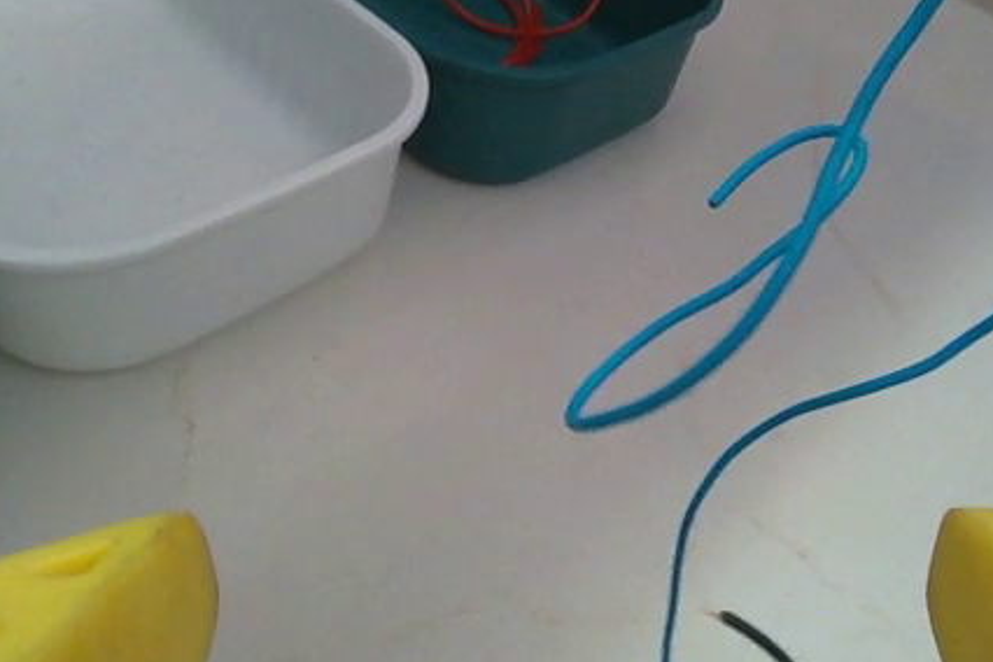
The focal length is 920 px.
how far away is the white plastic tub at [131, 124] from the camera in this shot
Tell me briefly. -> I'd estimate 36.1 centimeters.
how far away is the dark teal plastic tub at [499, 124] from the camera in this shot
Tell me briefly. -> I'd estimate 34.5 centimeters.
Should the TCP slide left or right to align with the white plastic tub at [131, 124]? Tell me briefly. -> Should be left.
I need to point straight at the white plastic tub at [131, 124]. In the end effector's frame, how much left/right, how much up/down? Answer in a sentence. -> It's 17.1 centimeters left and 5.1 centimeters down in the gripper's frame.
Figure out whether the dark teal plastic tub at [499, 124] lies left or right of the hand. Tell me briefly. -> It's left for the dark teal plastic tub at [499, 124].
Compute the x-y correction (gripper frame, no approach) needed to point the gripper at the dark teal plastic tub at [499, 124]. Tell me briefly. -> Shift 2.5 centimeters left and 4.6 centimeters down.
